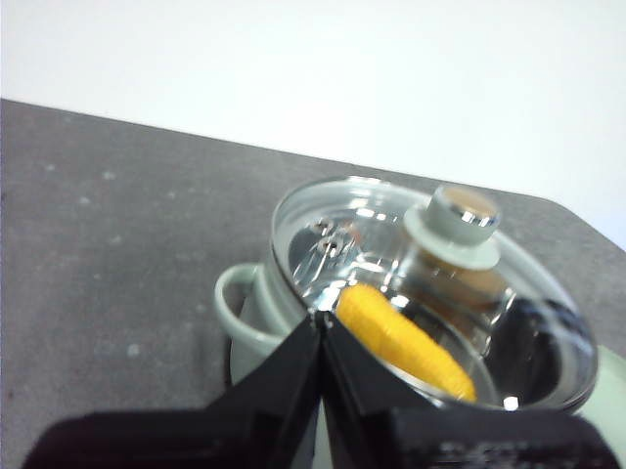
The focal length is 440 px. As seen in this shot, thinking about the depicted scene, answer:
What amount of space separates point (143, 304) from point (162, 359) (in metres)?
0.066

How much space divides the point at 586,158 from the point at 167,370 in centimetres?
102.4

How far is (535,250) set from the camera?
75.2cm

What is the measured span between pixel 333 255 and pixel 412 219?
0.096 meters

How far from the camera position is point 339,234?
15.27 inches

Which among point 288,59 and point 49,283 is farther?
point 288,59

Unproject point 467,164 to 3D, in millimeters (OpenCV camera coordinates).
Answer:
(317, -152, 961)

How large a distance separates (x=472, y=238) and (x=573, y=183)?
0.923 meters

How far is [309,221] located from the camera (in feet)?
1.196

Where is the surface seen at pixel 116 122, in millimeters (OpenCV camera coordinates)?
(-323, -179, 709)

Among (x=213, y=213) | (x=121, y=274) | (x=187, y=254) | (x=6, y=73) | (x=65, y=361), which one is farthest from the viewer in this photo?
(x=6, y=73)

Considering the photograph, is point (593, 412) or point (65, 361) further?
point (593, 412)

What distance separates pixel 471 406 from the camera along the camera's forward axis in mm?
226

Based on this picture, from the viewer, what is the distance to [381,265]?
42.3 cm

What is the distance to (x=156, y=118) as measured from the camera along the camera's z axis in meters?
0.742

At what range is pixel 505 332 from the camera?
14.73 inches

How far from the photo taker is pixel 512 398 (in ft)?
1.127
